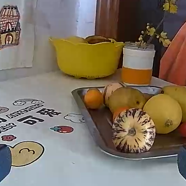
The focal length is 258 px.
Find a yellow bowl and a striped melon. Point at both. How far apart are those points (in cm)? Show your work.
Yellow bowl: at (86, 57), depth ~ 62.3 cm
Striped melon: at (133, 130), depth ~ 26.4 cm
Offset in the image plane ~ 12.9 cm
Depth offset = 62.3 - 26.4 = 35.9 cm
Straight-line distance = sqrt(offset in the image plane**2 + depth offset**2) = sqrt(12.9**2 + 35.9**2) = 38.1 cm
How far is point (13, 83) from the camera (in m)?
0.563
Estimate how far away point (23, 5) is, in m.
0.588
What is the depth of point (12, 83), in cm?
56.2
